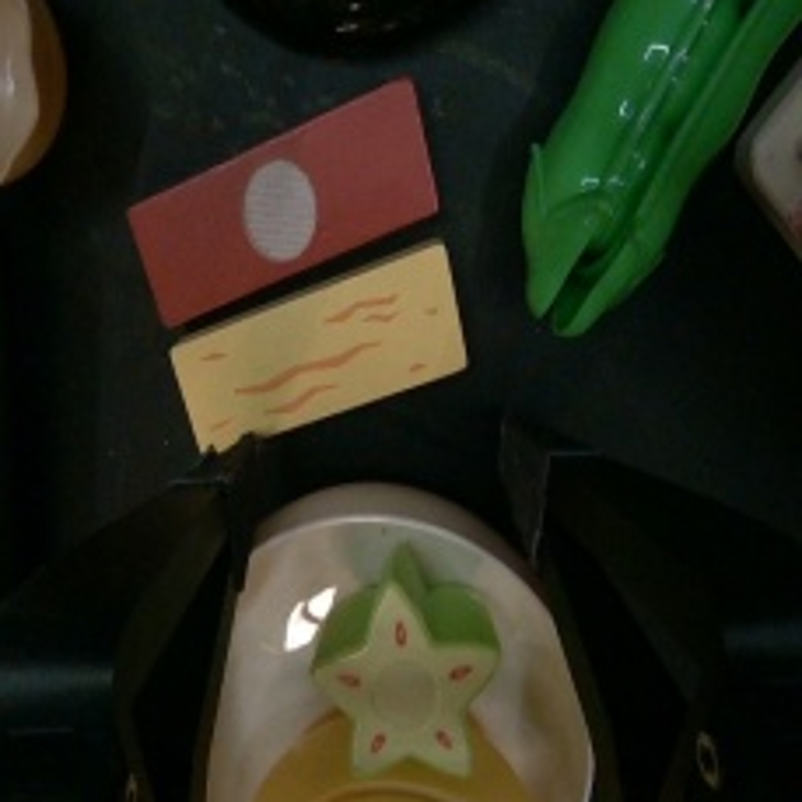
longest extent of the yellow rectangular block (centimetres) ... 8
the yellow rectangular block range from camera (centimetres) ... 14
